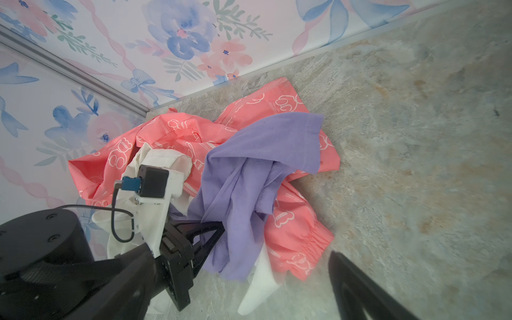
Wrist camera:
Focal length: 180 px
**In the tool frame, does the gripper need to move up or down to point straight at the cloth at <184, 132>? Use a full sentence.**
In the end effector's frame, the vertical direction toward the cloth at <184, 132> is down.

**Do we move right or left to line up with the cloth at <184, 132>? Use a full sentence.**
The cloth at <184, 132> lies to the gripper's left.

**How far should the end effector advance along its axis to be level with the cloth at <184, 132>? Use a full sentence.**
Measured along the approach axis, the fingertips are short of the cloth at <184, 132> by 0.285 m.

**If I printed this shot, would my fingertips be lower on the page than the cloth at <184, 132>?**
Yes.

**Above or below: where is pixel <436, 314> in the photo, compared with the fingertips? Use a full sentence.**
In the photo, pixel <436, 314> is below the fingertips.

